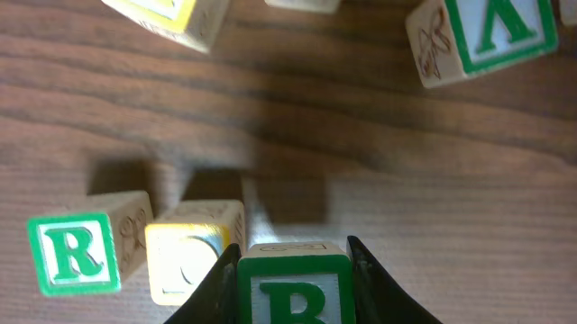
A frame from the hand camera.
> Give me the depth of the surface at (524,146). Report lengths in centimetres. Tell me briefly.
Roughly 12 centimetres from the viewpoint.
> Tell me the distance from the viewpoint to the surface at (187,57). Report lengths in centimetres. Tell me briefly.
Depth: 12 centimetres.
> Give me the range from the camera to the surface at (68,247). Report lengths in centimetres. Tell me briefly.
Approximately 10 centimetres.
